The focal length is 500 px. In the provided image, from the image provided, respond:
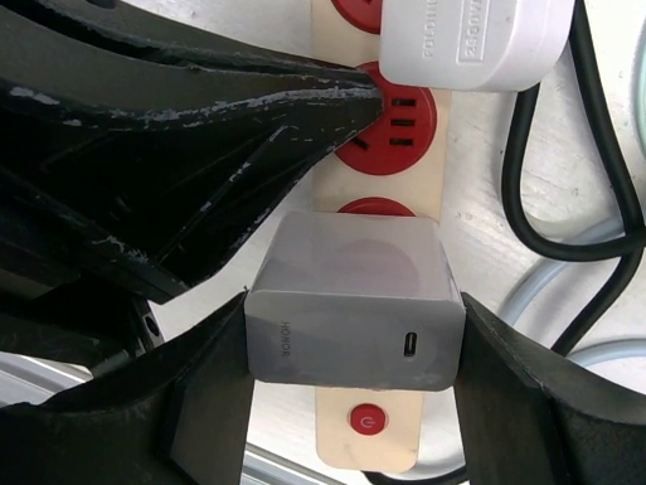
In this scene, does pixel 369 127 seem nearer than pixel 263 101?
No

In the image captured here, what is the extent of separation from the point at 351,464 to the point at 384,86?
0.155 meters

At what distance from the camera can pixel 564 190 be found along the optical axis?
18.9 cm

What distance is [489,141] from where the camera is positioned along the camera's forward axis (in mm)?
187

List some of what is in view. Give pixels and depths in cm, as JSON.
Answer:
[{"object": "red socket", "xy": [402, 129], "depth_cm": 15.6}, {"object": "red power button", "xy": [364, 416], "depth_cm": 19.9}, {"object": "grey USB charger block", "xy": [355, 294], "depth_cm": 12.0}, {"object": "cream power strip", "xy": [380, 449], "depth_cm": 20.7}]

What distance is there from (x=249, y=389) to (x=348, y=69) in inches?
3.71

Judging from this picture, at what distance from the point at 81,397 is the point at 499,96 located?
0.165 metres

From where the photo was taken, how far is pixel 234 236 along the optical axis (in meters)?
0.146

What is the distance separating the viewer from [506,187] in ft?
0.584

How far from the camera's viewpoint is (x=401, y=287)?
123mm

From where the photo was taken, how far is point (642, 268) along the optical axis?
0.197m

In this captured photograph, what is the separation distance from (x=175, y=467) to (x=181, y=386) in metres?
0.013

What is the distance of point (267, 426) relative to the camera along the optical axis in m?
0.267

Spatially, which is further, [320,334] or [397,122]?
[397,122]

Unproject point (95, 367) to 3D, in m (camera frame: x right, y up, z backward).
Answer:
(-0.056, -0.031, -0.126)

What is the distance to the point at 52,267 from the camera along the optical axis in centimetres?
8.7

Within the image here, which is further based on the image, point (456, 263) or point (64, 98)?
point (456, 263)

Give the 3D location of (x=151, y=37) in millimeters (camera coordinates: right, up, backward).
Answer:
(-36, 43, -106)
